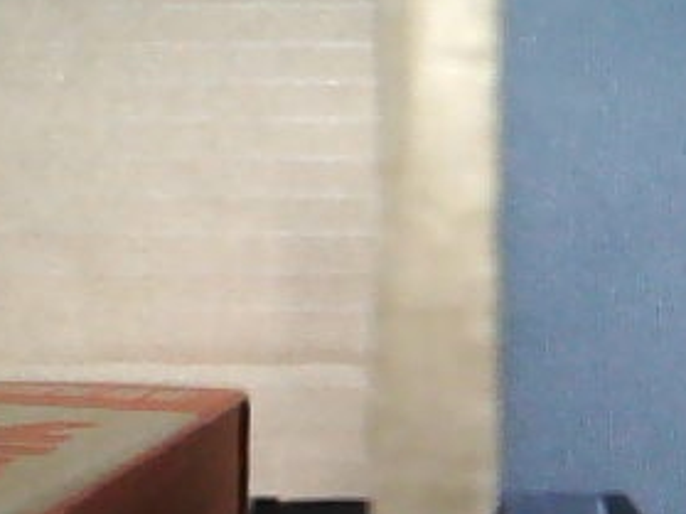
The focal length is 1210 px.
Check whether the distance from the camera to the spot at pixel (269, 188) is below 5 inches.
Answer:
no
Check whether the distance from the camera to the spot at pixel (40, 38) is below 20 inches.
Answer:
yes
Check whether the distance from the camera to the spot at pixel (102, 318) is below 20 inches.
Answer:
yes
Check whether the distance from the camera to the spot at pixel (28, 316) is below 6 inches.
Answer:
no
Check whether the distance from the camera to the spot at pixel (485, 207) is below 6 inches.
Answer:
yes
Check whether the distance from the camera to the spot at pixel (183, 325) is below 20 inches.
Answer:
yes
